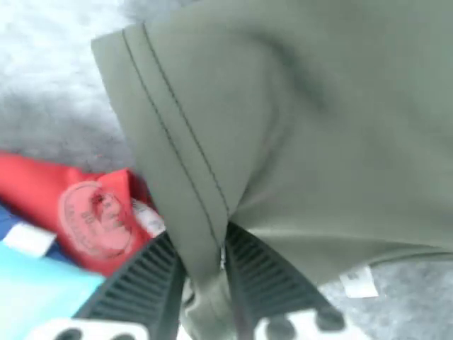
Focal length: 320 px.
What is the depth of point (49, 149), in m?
0.162
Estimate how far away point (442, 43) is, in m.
0.148
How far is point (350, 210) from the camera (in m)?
0.173
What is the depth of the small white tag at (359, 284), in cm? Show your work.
True size ≈ 1.7 cm
Endpoints: (344, 290), (373, 280)
Apparent size = √((373 − 344)² + (290 − 280)²) = 31 px
Depth = focal length × true size / apparent size = 320 × 1.7 / 31 = 17.5 cm
